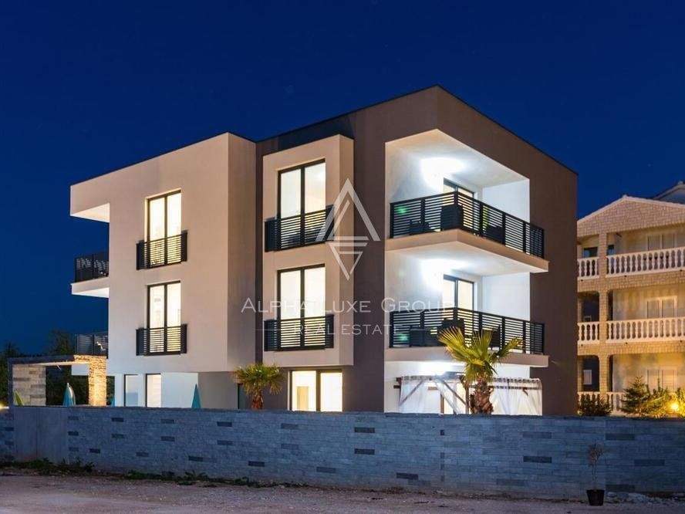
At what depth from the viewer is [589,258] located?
36.4 m

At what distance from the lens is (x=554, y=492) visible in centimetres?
1370

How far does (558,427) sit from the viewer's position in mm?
13851

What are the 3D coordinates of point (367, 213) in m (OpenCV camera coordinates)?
(0.69, -1.19, 22.53)

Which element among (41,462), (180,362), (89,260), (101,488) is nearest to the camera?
(101,488)

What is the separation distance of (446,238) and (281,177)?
5.62 meters

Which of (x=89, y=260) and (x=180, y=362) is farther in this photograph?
(x=89, y=260)

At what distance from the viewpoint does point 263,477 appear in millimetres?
16824

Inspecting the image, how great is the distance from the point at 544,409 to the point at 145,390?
13030mm

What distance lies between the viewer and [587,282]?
36336 mm

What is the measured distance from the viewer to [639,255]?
35.1m

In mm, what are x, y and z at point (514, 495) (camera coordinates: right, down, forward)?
(2900, 4034, 13895)

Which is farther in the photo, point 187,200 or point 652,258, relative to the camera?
point 652,258

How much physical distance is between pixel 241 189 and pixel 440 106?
6845 millimetres

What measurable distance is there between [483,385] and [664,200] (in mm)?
24000

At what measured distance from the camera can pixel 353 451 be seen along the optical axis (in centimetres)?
1569

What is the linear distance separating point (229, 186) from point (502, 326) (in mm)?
9046

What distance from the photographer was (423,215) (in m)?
22.1

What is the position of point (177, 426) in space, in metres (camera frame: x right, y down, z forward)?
(-3.69, 3.78, 18.40)

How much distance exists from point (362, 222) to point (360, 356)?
3629 mm

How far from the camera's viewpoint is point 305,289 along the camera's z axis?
77.1 feet

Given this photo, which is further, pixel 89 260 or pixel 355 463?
pixel 89 260

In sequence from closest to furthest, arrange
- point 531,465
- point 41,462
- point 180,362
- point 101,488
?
point 531,465, point 101,488, point 41,462, point 180,362
